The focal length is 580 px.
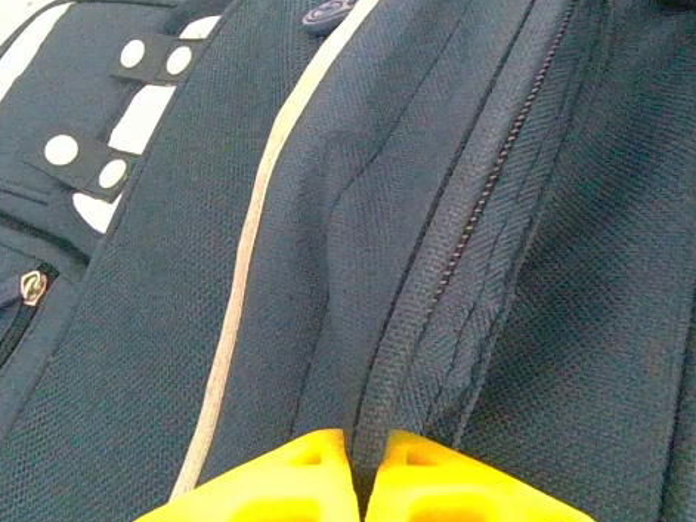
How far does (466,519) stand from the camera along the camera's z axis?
72 mm

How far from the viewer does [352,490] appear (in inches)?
2.82

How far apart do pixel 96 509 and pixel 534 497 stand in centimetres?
10.7

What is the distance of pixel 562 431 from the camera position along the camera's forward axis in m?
0.100

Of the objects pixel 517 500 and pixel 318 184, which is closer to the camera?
pixel 517 500

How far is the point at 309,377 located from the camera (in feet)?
0.364

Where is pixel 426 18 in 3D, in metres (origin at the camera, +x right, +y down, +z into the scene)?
(0.016, -0.051, 0.120)

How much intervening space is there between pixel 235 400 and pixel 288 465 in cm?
4.5

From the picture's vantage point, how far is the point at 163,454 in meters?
0.137

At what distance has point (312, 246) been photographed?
4.53 inches

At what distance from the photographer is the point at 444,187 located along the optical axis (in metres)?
0.086

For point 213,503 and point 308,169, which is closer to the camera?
point 213,503

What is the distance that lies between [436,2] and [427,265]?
0.069m

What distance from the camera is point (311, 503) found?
0.070 metres

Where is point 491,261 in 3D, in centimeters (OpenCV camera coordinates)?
(2.1, 0.0, 8.6)

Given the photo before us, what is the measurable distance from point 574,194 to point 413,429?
0.063 meters

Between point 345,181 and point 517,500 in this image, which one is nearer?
point 517,500
